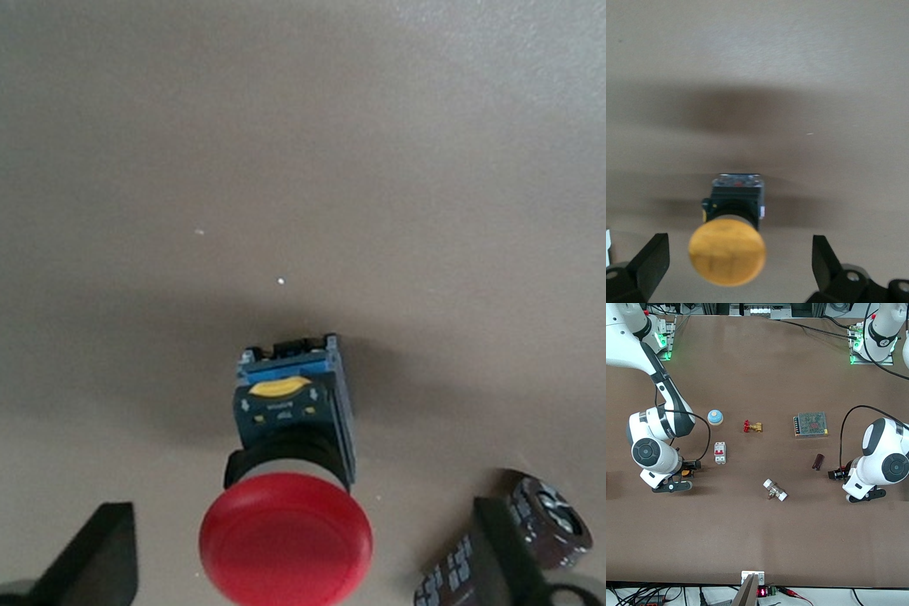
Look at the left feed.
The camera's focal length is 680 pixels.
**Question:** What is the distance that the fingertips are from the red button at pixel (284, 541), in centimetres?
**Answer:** Looks like 2.0 centimetres.

